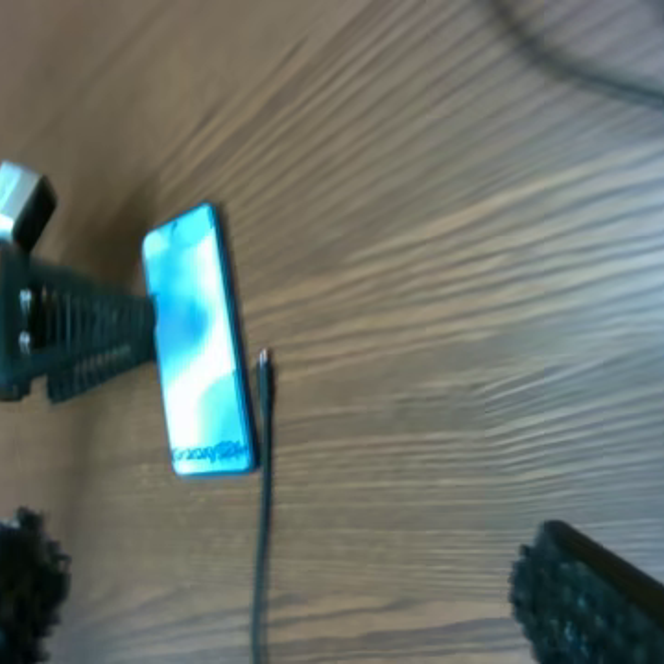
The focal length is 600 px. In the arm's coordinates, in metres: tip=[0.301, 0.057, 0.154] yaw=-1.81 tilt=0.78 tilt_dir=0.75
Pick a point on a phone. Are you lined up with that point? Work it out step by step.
Phone: at (187, 259)
Spot straight below the gripper: (586, 412)
Offset right in the picture ≈ -0.226 m
Offset up in the picture ≈ 0.067 m
Picture right, in the arm's axes = (cos(yaw), sin(yaw)) = (cos(-1.81), sin(-1.81)) = (-0.237, -0.972)
Picture up, in the arm's axes = (-sin(yaw), cos(yaw)) = (0.972, -0.237)
Move = offset right × picture right + offset up × picture up = -0.226 × (-0.237, -0.972) + 0.067 × (0.972, -0.237) = (0.119, 0.204) m
Goal = tip + move = (0.301, 0.057) + (0.119, 0.204) = (0.420, 0.261) m
Length of the move = √(0.119² + 0.204²) = 0.236 m
Lined up (within 0.02 m)? 0.236 ≥ 0.02, so no
